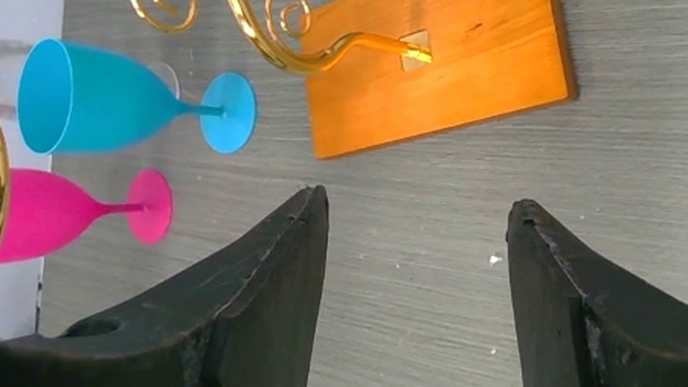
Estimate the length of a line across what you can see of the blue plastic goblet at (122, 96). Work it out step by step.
Physical span ≈ 18.2 cm
Endpoints: (19, 96), (255, 96)
Span in pixels = 255 - 19 = 236 px
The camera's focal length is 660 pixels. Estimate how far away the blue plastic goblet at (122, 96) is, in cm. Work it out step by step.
Distance from the camera = focal length · physical span / span in pixels = 660 · 18.2 / 236 = 50.9 cm
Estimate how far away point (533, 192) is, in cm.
43.8
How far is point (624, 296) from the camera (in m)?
0.086
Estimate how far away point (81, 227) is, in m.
0.590
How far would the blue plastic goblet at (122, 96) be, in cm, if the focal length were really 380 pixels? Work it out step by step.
Distance from the camera = focal length · physical span / span in pixels = 380 · 18.2 / 236 = 29.3 cm
